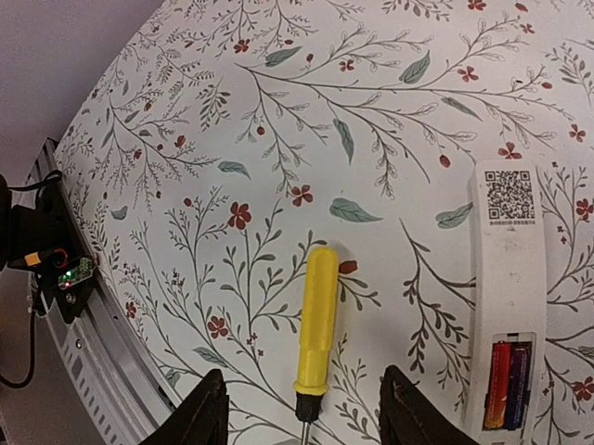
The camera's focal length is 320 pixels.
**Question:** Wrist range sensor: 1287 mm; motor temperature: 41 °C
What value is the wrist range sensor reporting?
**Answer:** 1287 mm

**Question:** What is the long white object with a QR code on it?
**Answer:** It looks like a remote control lying face down with its battery compartment open.

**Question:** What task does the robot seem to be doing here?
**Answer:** The gripper seems to be reaching for a tool lying on the table.

**Question:** Give me the in-plane correction for aiming the gripper at the slim white remote control at pixel (509,269). [centimetres]
**Answer:** 9.9 right; 1.2 up

**Question:** Along the approach direction, how far must the gripper still advance to reach the slim white remote control at pixel (509,269)? [centimetres] Digits only.
**Answer:** 4.2

**Question:** gripper pushed 10 cm where it points... still short of the yellow-handled screwdriver at pixel (317,320)?
**Answer:** no

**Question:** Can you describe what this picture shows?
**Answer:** A yellow-handled screwdriver and a white remote with red and blue batteries lie on a floral-patterned tablecloth, with dark gripper fingers at the bottom edge.

